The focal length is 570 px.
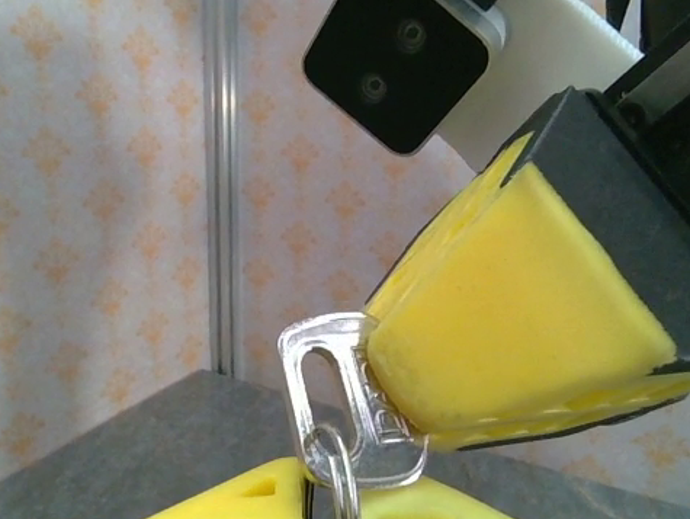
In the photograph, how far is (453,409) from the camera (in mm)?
79

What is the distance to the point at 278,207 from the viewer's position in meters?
0.85

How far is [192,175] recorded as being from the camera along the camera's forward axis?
82.5 cm

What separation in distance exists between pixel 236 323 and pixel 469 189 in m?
0.82

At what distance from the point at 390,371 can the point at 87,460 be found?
67.5 cm

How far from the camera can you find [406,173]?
75.0cm

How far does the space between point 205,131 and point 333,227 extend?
23.7 centimetres

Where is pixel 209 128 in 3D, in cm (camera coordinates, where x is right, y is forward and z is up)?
(-19.8, 83.4, 19.1)

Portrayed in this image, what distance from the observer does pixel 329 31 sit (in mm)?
151

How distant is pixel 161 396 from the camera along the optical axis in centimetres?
80.1

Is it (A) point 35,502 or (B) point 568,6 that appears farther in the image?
(A) point 35,502

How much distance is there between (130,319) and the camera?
756 mm

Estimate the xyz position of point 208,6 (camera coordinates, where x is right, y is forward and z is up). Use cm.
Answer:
(-19.1, 79.4, 35.3)

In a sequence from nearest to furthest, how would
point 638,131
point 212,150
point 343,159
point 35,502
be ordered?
point 638,131 → point 35,502 → point 343,159 → point 212,150

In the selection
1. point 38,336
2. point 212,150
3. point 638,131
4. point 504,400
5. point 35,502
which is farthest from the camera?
point 212,150

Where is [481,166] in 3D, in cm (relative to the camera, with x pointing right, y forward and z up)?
(4.1, 17.4, 2.8)

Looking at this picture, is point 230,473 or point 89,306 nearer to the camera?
point 230,473

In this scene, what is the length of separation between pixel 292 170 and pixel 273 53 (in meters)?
0.16

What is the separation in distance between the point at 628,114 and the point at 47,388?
0.69 metres

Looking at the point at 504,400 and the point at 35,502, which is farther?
the point at 35,502

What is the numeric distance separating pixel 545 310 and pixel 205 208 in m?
0.82

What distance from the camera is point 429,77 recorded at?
0.486 feet

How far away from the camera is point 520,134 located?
117mm
